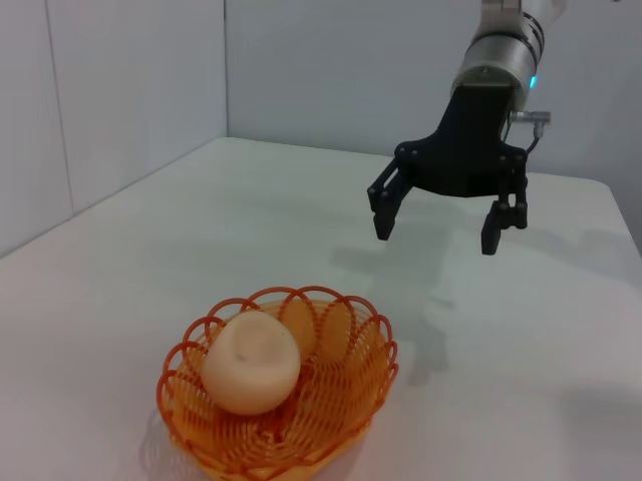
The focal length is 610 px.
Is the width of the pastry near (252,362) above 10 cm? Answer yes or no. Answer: no
